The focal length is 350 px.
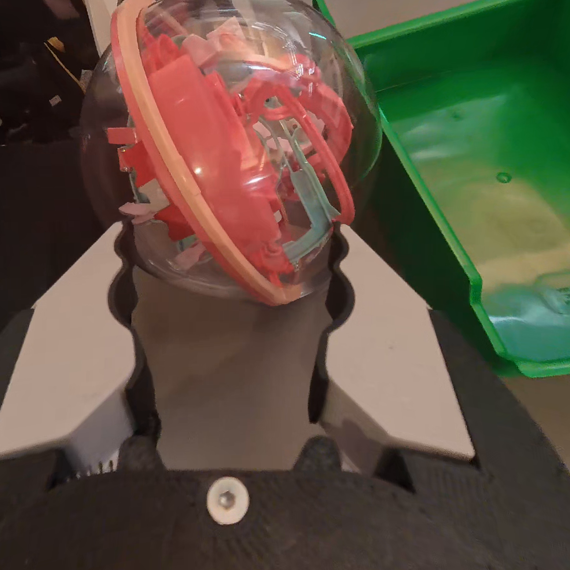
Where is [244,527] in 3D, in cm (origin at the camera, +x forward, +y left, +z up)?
(5.0, 0.6, -3.2)

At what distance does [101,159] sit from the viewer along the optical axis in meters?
0.129

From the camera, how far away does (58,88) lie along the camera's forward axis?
0.869 m

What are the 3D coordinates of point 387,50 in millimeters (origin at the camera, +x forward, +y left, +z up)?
(304, -86, 203)

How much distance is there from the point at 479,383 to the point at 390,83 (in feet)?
1.089

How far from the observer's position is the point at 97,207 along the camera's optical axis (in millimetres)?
140

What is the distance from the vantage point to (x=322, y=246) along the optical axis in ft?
0.453

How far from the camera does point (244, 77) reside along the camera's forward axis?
12.1 cm

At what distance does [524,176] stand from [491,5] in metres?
0.146

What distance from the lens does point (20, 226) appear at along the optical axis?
0.331 m

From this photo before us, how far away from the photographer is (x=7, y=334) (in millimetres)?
73

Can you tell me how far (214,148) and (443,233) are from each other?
0.337 ft

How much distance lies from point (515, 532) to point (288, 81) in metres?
0.133

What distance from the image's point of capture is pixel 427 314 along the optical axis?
0.311ft

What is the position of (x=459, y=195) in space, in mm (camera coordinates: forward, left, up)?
(281, -126, 69)

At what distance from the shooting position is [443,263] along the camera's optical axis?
17.4cm

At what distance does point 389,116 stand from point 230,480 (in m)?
0.338
